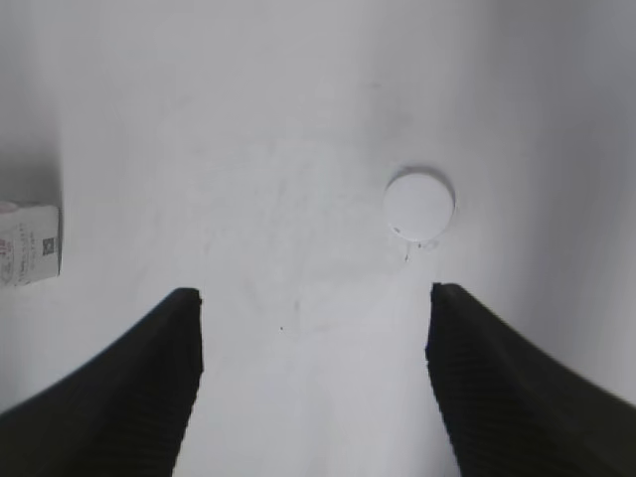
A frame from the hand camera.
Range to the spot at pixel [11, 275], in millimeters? Around 307 mm.
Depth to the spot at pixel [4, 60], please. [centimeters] Its depth is about 33.3 cm.
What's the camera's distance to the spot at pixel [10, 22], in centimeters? Depth: 32.7 cm.
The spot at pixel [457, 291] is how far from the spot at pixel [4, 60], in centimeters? 35.3 cm
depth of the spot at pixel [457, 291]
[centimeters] The spot at pixel [457, 291] sits about 11.2 cm away.
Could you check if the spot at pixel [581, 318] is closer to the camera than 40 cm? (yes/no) yes
